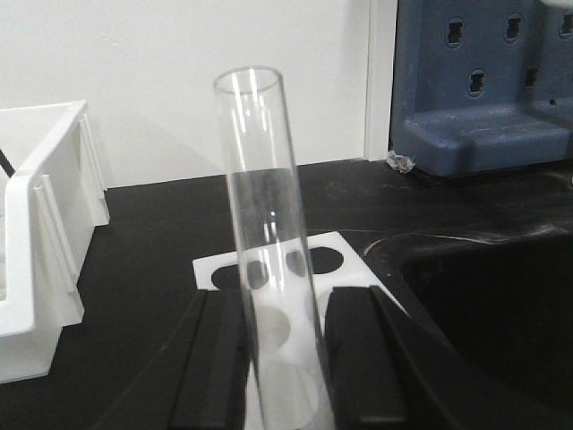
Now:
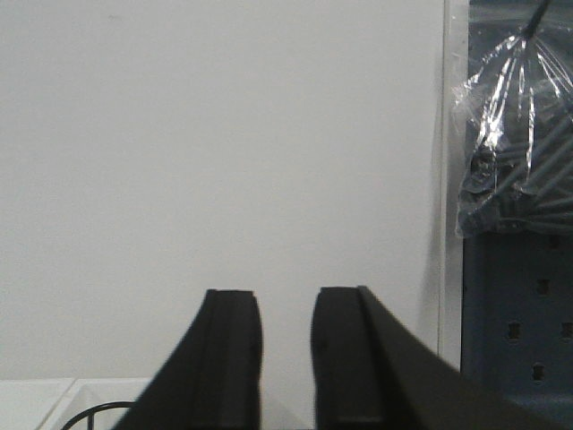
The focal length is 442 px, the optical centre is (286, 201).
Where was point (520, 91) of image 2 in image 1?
out of view
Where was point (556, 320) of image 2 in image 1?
[502, 15]
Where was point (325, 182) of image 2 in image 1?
out of view
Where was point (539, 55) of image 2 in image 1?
out of view
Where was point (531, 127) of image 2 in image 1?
out of view
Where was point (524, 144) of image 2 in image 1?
out of view
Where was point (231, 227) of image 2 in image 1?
out of view
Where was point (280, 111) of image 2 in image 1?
out of view
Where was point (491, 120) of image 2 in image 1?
out of view
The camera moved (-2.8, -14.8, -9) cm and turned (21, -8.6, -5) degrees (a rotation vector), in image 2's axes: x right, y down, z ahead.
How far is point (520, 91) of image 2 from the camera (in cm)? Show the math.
In image 1: out of view, so can't triangulate
Depth ≈ 51.0 cm
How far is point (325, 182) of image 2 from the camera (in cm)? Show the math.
In image 1: out of view, so can't triangulate
Depth ≈ 56.9 cm
